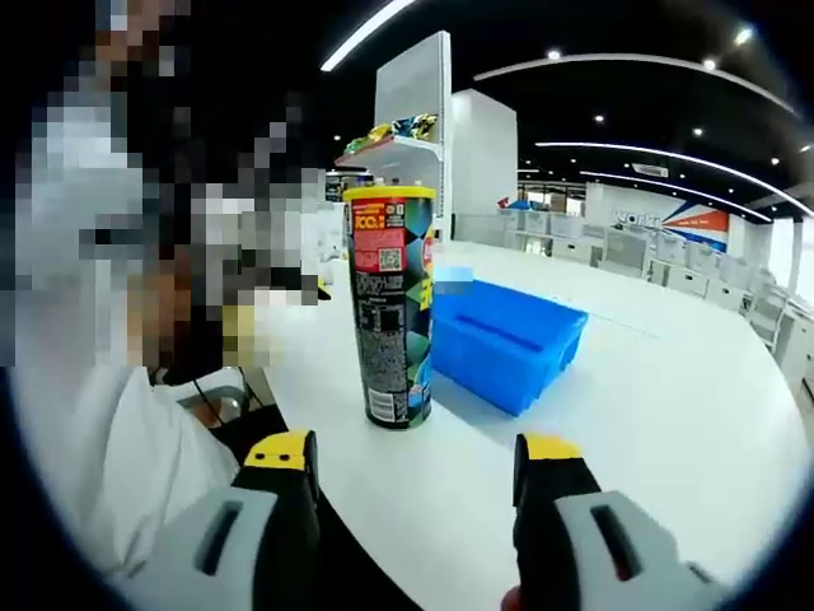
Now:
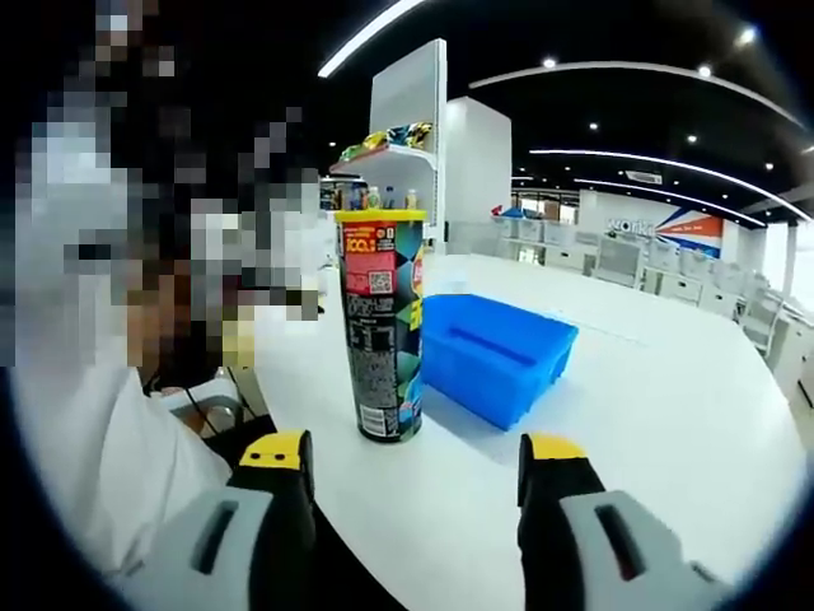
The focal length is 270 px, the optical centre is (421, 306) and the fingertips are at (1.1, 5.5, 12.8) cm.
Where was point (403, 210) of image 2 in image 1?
[413, 187]
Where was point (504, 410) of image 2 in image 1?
[514, 396]
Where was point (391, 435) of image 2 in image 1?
[400, 421]
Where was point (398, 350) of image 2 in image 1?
[408, 330]
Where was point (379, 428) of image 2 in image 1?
[388, 413]
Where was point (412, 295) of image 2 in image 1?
[422, 274]
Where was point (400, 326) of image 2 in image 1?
[409, 305]
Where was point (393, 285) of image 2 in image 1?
[403, 263]
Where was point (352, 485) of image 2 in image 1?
[361, 473]
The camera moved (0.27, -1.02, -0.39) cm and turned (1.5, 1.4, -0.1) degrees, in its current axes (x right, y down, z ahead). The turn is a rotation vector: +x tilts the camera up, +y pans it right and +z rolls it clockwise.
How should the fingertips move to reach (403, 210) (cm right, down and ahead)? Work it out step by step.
Same point in image 1: (413, 187)
Lens distortion: too large to triangulate
Estimated depth ~ 16.9 cm
Right of the camera ~ -1.2 cm
Down from the camera ~ -6.3 cm
Offset = (right, down, depth) - fingertips = (-1.2, -6.3, 16.9) - (1.1, 5.5, 12.8) = (-2.3, -11.8, 4.1) cm
Would the fingertips close on that exact spot? no
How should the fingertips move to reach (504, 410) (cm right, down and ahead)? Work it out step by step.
Same point in image 1: (514, 396)
Lens distortion: small
With the camera's turn undone = (514, 396) rotated by (-1.5, -1.4, 0.1) degrees = (507, 403)
Parallax in y = 403 - 410 = -7 px, too small to triangulate
Estimated depth ~ 24.3 cm
Right of the camera ~ 8.1 cm
Down from the camera ~ 10.2 cm
Offset = (right, down, depth) - fingertips = (8.1, 10.2, 24.3) - (1.1, 5.5, 12.8) = (7.0, 4.7, 11.5) cm
Would the fingertips close on that exact spot? no
